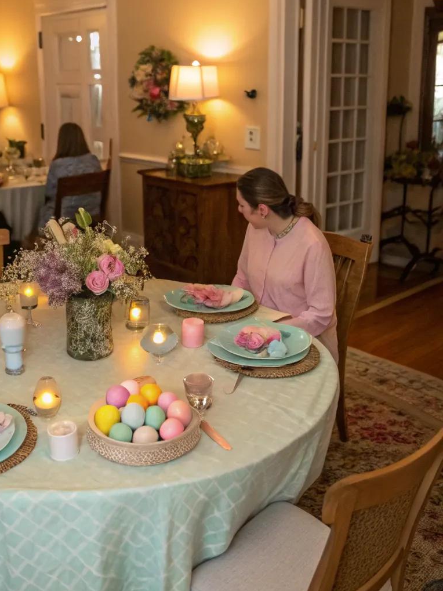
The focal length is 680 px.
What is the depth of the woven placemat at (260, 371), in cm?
179.3
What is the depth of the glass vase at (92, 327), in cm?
187.7
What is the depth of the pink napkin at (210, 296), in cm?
222.5
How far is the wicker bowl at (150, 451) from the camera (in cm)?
140.8
